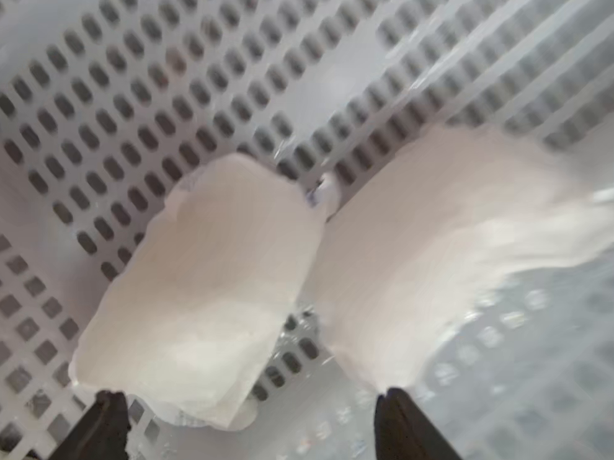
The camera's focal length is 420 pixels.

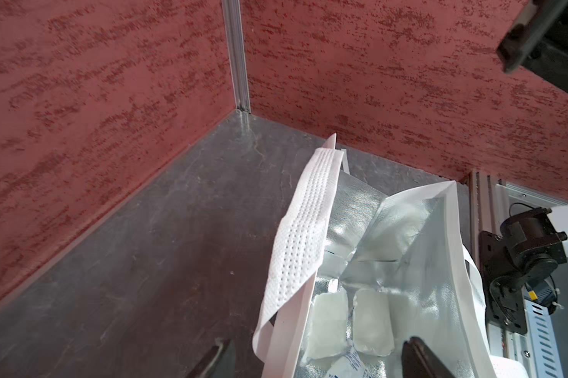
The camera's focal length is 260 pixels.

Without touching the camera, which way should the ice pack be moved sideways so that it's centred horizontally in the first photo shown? Right
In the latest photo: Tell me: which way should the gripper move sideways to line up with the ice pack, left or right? Right
